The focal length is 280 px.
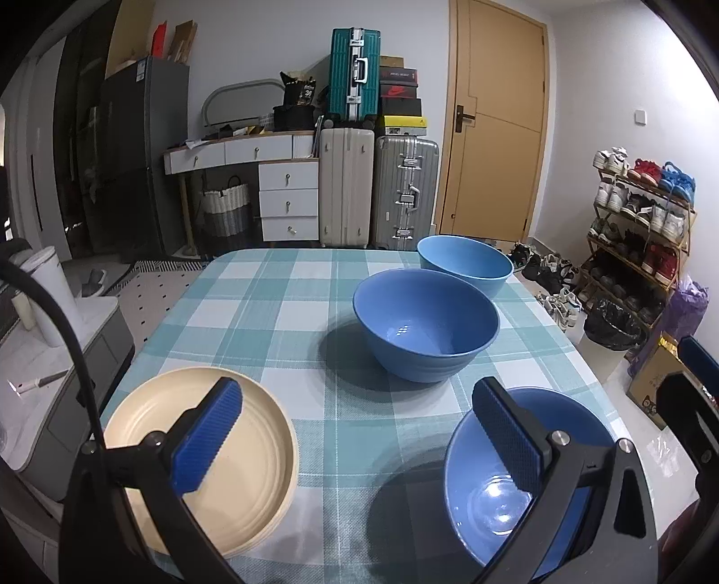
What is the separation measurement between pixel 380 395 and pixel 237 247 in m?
1.61

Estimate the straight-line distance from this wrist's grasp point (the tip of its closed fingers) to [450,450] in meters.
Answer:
0.09

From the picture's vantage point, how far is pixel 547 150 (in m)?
1.70

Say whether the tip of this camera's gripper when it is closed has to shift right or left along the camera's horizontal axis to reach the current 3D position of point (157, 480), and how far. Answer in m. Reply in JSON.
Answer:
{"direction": "left", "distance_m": 0.051}

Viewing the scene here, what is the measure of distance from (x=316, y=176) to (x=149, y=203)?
3.678 ft

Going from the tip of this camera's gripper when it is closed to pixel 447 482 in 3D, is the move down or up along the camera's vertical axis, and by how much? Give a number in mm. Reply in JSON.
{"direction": "down", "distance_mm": 79}

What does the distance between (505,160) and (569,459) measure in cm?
238.0

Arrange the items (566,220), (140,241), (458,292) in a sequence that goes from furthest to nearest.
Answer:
(566,220)
(140,241)
(458,292)

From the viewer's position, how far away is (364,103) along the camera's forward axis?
1236mm

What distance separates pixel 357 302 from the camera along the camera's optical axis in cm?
30.4

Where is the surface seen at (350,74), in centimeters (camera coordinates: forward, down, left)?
(112.3, -120.3, 3.4)

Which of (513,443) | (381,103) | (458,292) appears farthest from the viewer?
(381,103)

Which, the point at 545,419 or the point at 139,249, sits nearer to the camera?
the point at 545,419

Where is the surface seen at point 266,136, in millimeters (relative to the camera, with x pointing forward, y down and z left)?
(1261, -883, 494)

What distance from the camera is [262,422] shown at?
232mm

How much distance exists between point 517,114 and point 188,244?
2.71 metres

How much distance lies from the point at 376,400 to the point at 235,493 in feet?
0.59

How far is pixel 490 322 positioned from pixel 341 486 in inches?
9.25

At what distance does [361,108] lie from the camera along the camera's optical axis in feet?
4.11

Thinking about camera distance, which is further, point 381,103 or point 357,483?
point 381,103

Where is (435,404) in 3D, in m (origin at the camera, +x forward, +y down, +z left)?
(0.286, 0.119, -0.088)

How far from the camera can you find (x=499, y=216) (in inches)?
81.20

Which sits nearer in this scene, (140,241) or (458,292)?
(458,292)

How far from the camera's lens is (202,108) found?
1.42 meters

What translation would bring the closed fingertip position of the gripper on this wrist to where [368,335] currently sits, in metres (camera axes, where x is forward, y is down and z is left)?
(0.142, 0.002, -0.011)

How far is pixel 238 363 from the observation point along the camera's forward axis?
12.64 inches

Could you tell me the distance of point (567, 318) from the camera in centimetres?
103.0
